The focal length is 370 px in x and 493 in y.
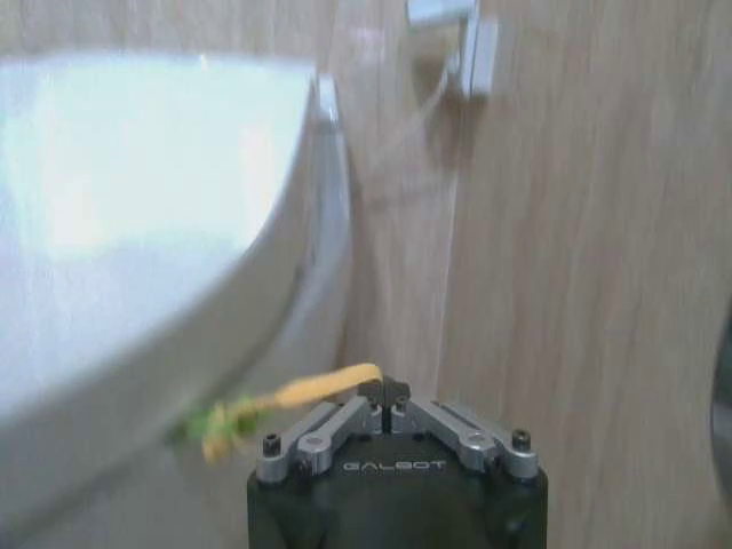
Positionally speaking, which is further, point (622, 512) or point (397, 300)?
point (397, 300)

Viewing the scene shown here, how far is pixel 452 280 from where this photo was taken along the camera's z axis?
77.6cm

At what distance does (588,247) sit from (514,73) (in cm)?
29.3

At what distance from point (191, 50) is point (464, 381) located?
72.3 centimetres

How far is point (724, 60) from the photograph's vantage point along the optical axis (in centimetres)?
24.3

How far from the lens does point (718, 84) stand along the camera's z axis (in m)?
0.25

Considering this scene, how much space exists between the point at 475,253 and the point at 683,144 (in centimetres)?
43.8

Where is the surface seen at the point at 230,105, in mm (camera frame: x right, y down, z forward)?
(-145, -137, 382)

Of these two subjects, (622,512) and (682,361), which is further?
(622,512)

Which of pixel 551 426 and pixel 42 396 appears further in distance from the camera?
pixel 551 426

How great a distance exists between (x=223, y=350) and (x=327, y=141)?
0.41 metres

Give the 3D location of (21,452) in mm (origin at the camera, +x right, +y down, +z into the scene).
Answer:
(-149, 55, 154)

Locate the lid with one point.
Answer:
(126, 206)

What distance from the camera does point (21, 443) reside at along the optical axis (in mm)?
154

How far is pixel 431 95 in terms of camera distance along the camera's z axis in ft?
2.38

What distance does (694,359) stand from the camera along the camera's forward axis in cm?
25.4

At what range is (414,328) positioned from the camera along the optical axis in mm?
798

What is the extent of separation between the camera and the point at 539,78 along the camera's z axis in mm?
493
